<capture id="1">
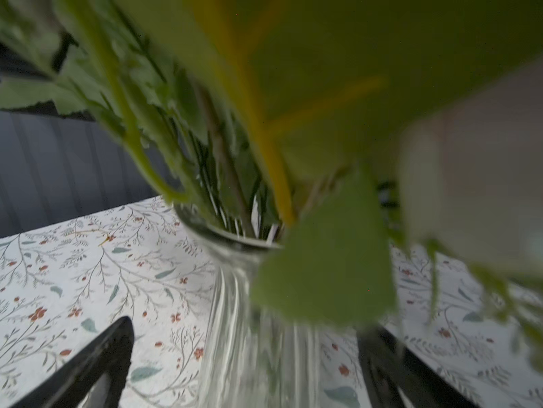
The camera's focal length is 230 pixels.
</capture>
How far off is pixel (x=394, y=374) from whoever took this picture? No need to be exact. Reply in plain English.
Pixel (x=394, y=374) sits about 78 millimetres away.
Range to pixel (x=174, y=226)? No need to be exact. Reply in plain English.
Maybe 473 millimetres.
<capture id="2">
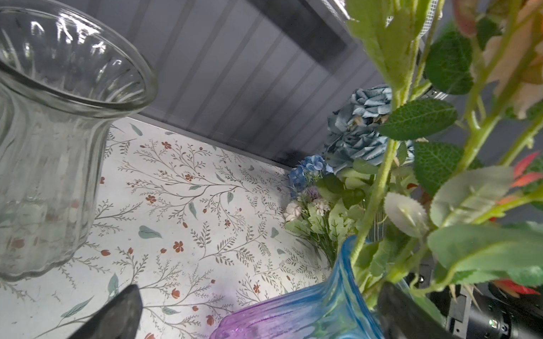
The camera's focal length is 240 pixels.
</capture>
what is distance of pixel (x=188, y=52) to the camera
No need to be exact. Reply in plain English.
About 424 millimetres from the camera.
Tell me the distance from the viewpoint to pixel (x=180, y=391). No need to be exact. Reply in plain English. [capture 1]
I'd estimate 221 millimetres.
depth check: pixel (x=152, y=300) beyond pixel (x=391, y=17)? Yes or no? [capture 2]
Yes
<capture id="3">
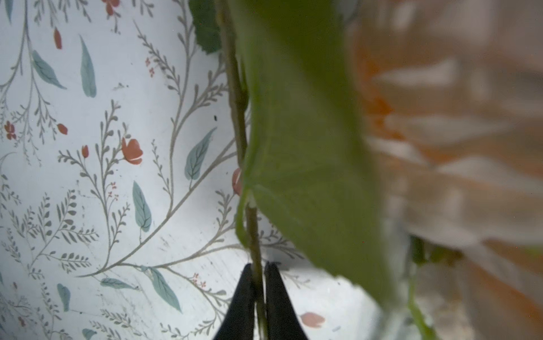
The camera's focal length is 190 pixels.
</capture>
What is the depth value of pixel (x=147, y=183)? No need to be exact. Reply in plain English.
116 millimetres from the camera.
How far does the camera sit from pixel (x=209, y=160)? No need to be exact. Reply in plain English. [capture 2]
Close to 505 millimetres.
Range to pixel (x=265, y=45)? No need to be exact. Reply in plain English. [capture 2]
It's 465 millimetres away.
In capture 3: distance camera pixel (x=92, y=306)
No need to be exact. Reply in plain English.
Looks like 164 millimetres.
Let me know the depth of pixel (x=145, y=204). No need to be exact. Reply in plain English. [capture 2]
Estimated at 348 millimetres.
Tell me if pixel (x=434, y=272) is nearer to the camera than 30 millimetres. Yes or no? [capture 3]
No
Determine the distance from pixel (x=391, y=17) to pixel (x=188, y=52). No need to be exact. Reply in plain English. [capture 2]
It comes to 376 millimetres.
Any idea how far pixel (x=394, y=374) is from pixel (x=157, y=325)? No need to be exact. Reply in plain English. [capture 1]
The distance is about 283 millimetres.
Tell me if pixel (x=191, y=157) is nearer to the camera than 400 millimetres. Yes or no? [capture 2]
No
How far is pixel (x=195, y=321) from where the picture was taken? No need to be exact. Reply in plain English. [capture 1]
Roughly 288 millimetres from the viewpoint.
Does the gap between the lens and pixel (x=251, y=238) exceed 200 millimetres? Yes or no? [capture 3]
No
